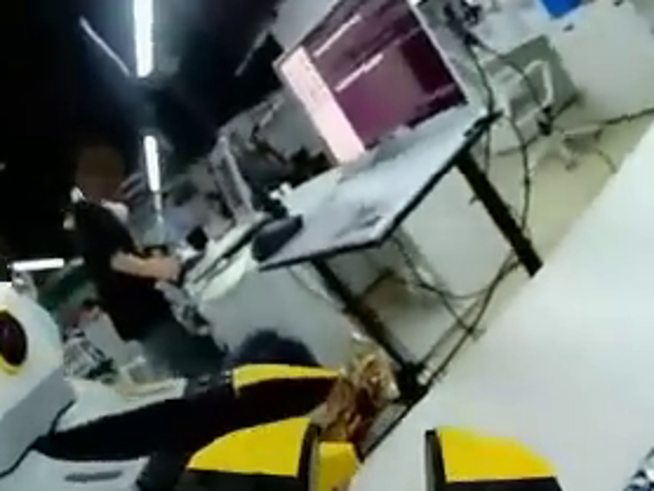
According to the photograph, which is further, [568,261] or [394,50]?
[394,50]

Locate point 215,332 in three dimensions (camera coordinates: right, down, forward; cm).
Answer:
(-39.1, 30.9, 170.0)

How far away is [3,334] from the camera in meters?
0.162

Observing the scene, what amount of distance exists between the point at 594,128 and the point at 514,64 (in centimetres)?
66.5

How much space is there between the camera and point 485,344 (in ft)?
1.371

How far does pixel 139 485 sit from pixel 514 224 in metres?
0.786

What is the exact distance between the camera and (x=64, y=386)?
0.196 m

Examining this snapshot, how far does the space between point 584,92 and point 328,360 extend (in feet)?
7.385

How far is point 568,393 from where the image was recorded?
293 millimetres

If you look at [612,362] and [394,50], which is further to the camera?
[394,50]

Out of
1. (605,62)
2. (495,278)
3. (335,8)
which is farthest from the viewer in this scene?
(605,62)

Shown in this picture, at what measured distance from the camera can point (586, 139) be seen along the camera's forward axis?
2788mm

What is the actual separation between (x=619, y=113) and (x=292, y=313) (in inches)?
88.57

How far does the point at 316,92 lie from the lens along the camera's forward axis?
31.82 inches

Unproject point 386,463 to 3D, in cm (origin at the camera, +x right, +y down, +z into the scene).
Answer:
(4.5, 17.3, 36.3)

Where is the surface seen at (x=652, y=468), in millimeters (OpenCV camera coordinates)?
(161, 119, 194)

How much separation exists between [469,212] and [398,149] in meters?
1.408

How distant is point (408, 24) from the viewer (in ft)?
1.926

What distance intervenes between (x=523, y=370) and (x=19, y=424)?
331 mm

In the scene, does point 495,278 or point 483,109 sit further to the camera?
point 495,278

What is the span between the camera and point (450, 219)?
199.2cm

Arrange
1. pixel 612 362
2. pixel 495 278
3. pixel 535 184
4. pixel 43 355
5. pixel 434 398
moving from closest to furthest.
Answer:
pixel 43 355
pixel 612 362
pixel 434 398
pixel 495 278
pixel 535 184

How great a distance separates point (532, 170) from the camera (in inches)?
119.17
